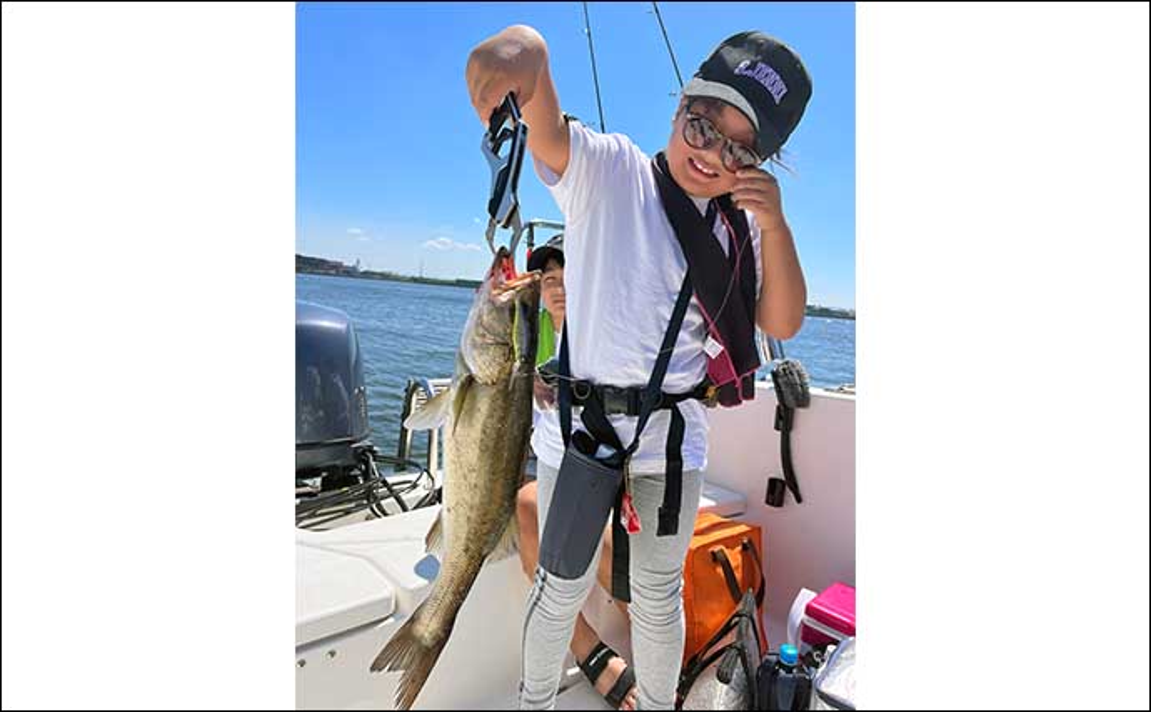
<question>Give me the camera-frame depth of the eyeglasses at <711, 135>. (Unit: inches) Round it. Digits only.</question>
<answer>46</answer>
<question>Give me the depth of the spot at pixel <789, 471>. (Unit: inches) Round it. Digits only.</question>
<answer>86</answer>
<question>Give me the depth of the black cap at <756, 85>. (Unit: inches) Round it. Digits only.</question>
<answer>45</answer>
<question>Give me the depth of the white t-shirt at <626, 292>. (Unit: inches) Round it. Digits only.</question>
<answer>48</answer>
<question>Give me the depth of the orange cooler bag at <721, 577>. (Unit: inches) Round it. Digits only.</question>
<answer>74</answer>
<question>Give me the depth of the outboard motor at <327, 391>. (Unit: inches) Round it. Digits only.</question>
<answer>82</answer>
